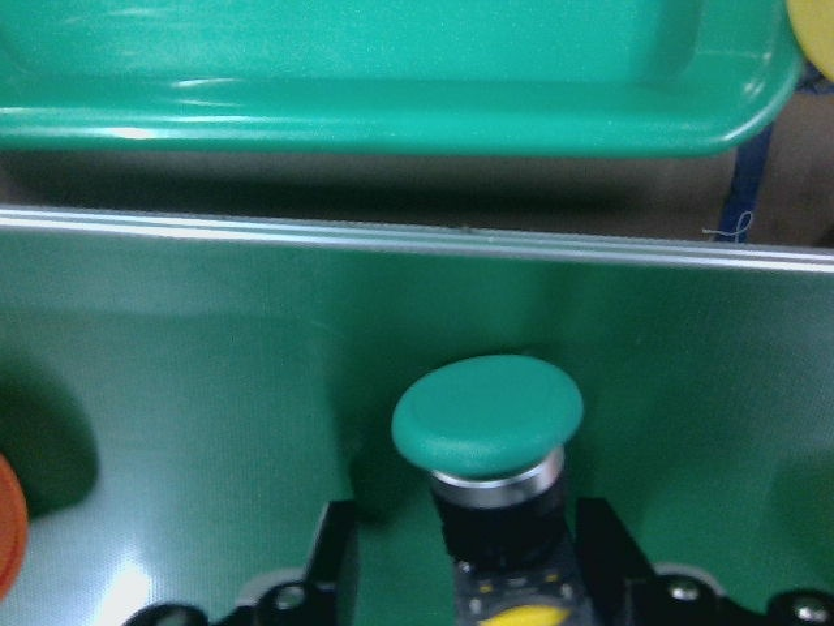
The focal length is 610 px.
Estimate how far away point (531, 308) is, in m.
0.140
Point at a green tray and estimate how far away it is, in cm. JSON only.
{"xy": [473, 77], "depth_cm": 18.7}
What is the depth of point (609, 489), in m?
0.154
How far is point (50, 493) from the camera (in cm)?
15.3
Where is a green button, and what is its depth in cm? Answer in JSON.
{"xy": [485, 416], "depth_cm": 12.9}
